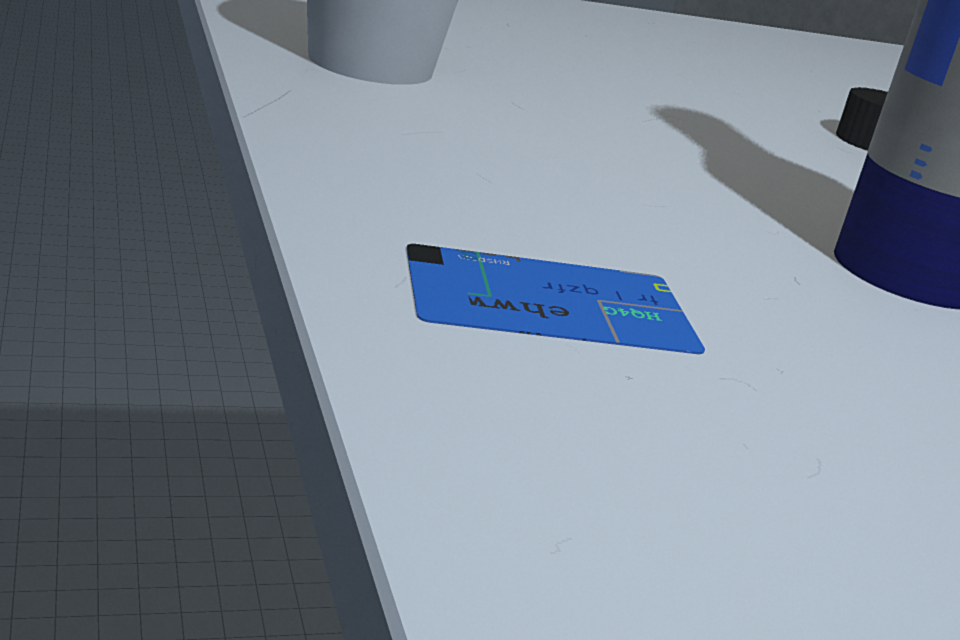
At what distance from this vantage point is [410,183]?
0.44m

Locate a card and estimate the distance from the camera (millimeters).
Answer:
(547, 299), 368 millimeters

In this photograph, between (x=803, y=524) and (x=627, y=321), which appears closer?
(x=803, y=524)

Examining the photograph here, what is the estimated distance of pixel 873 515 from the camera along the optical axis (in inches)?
11.51

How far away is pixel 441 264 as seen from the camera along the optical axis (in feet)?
1.24

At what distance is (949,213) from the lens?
41.5 cm

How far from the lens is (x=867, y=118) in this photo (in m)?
0.61

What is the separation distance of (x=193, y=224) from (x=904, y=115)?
7.758 feet

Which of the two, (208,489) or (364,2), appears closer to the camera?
(364,2)

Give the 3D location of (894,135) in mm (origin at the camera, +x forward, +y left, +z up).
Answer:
(423, -144, 64)

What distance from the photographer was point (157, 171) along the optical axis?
2.89 meters

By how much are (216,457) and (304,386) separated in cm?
161.5

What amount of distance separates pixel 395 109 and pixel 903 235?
21.5 cm

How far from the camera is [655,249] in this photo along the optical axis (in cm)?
42.7

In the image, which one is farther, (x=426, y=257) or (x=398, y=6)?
(x=398, y=6)

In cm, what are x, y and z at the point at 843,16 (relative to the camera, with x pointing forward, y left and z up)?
(496.1, -148.3, 123.8)

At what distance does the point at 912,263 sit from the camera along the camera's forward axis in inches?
16.75

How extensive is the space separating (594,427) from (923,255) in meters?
0.18
